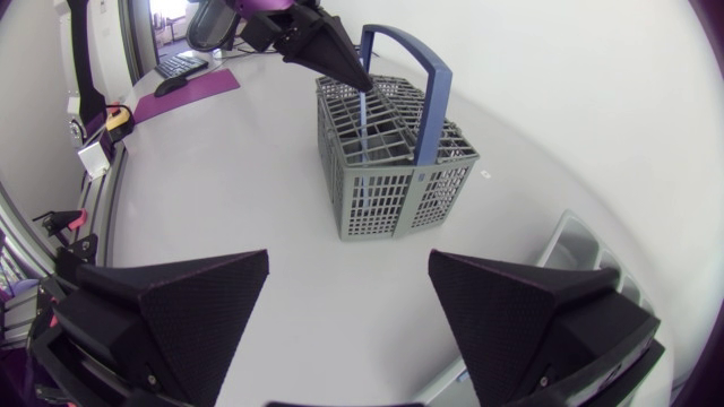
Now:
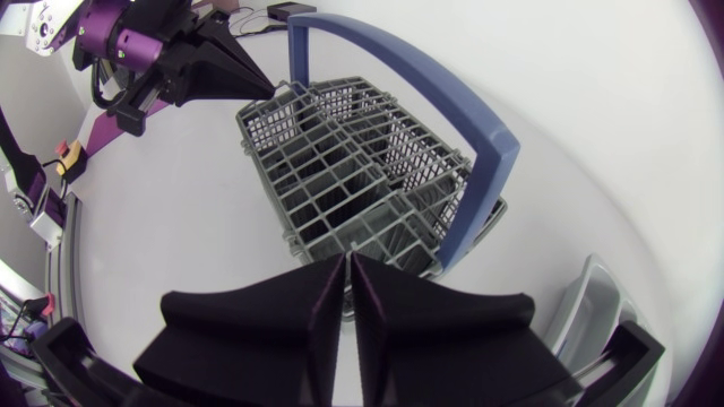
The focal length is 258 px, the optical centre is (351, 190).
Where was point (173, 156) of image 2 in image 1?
[227, 126]
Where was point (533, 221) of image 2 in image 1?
[517, 194]
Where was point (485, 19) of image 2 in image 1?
[484, 49]
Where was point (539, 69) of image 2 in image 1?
[526, 88]
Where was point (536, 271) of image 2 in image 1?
[521, 227]
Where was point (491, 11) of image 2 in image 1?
[489, 43]
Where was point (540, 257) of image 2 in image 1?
[524, 217]
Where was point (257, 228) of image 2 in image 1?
[301, 174]
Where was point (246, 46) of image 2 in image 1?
hidden
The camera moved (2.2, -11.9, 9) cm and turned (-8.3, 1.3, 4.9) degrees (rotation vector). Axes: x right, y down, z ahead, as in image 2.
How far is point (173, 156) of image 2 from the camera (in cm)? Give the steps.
Match in image 1: (227, 126)
Lens distortion: too large to triangulate
Estimated depth ≈ 36.3 cm
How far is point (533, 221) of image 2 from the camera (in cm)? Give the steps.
Match in image 1: (517, 194)
Lens distortion: too large to triangulate
Estimated depth ≈ 30.2 cm
